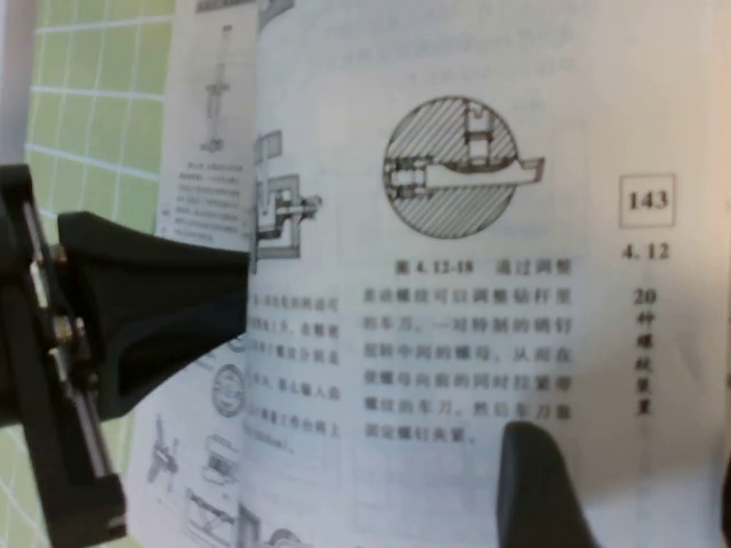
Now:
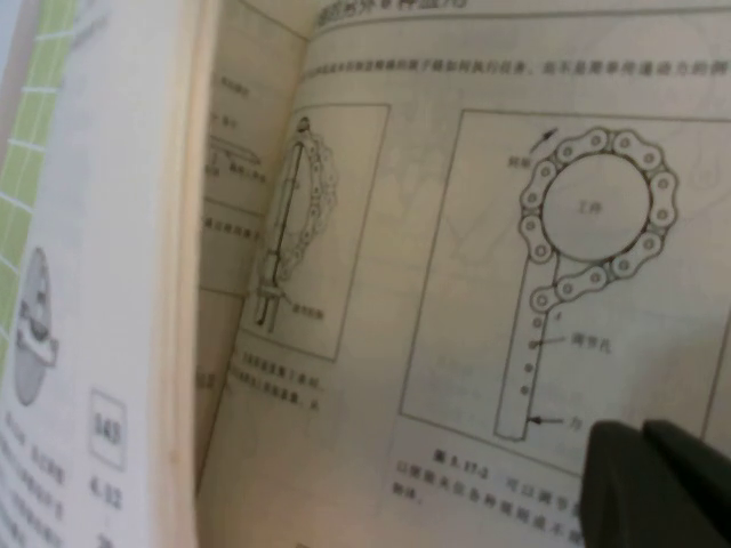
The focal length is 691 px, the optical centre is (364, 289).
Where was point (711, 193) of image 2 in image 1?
out of view
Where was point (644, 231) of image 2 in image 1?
out of view
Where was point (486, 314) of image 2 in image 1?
out of view
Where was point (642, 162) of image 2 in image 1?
out of view
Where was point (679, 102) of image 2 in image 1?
out of view
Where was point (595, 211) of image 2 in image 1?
out of view
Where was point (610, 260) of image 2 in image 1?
out of view
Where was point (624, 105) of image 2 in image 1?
out of view
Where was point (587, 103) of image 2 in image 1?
out of view
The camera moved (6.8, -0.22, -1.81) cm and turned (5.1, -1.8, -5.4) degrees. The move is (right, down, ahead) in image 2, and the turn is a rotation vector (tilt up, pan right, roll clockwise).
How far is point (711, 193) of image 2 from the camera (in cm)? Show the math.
In image 1: out of view, so can't triangulate
Estimated depth ≈ 13.4 cm
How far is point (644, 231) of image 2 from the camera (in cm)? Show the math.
In image 1: out of view, so can't triangulate
Estimated depth ≈ 14.0 cm
